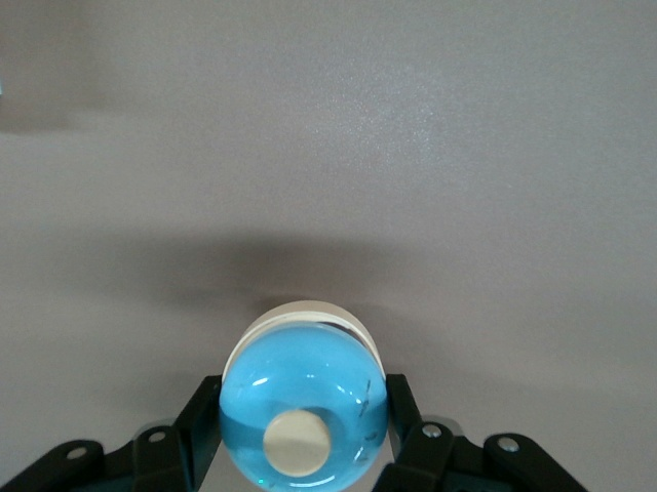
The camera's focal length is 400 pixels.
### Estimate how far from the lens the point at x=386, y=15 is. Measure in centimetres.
16.3 centimetres.

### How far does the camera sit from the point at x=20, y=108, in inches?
6.7 inches.

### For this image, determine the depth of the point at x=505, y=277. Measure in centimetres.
17.9 centimetres.

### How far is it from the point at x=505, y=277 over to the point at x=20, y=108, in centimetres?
22.6 centimetres.

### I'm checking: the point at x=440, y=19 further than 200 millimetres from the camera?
Nope.

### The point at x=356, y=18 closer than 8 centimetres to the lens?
Nope.

